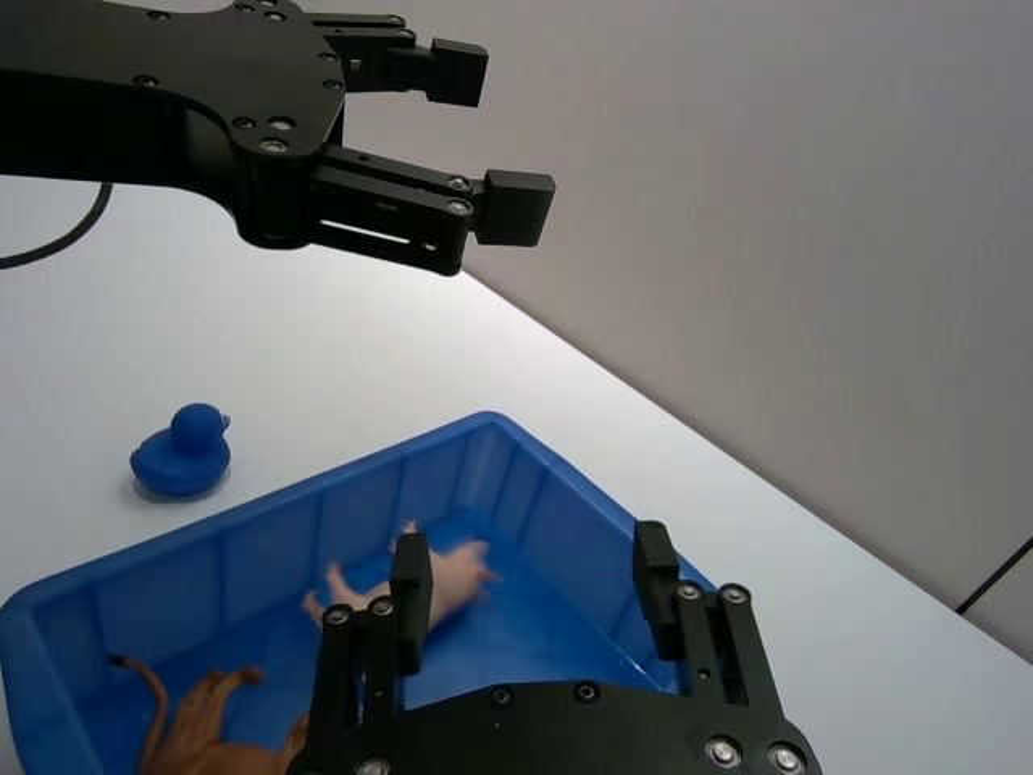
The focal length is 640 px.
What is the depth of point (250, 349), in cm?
48.5
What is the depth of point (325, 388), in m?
0.47
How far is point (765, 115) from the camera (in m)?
0.45
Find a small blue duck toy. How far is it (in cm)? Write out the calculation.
Pixel: (183, 452)
Opposite edges: (165, 430), (213, 486)
Apparent size = √((213 − 165)² + (486 − 430)²) = 74 px
Real size ≈ 4.1 cm
Depth = focal length × real size / apparent size = 640 × 4.1 / 74 = 35.5 cm
